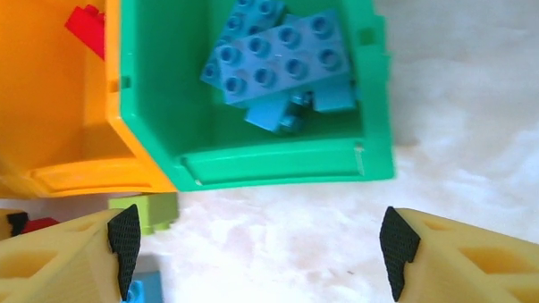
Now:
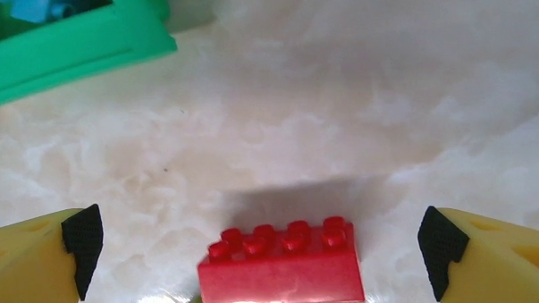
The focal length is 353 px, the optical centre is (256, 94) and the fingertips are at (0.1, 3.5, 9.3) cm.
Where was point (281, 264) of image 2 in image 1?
out of view
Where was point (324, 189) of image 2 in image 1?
out of view
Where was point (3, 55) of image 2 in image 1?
[241, 158]
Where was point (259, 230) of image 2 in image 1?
out of view
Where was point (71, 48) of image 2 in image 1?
[305, 162]
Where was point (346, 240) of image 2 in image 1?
out of view
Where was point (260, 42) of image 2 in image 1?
[463, 174]
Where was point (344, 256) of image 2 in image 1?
out of view
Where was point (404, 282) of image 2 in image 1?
out of view
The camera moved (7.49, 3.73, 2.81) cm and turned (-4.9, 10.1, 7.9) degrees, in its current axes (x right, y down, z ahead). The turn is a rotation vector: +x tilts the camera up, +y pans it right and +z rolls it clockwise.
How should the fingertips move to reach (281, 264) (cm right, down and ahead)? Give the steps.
Match in image 1: out of view, so can't triangulate
Depth by eye ≈ 13.4 cm
Right of the camera = (x - centre x) * depth / focal length = (281 - 256) * 13.4 / 353 = 0.9 cm
Down from the camera = (y - centre y) * depth / focal length = (264 - 94) * 13.4 / 353 = 6.5 cm
From the fingertips = (right, down, depth) - fingertips = (0.9, 6.5, 13.4) - (0.1, 3.5, 9.3) = (0.8, 3.0, 4.1) cm
Between the fingers? no
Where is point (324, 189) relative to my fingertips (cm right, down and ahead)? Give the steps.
Match in image 1: out of view, so can't triangulate
Depth by eye ≈ 16.1 cm
Right of the camera = (x - centre x) * depth / focal length = (324 - 256) * 16.1 / 353 = 3.1 cm
Down from the camera = (y - centre y) * depth / focal length = (189 - 94) * 16.1 / 353 = 4.3 cm
From the fingertips = (right, down, depth) - fingertips = (3.1, 4.3, 16.1) - (0.1, 3.5, 9.3) = (3.0, 0.8, 6.8) cm
Between the fingers? no
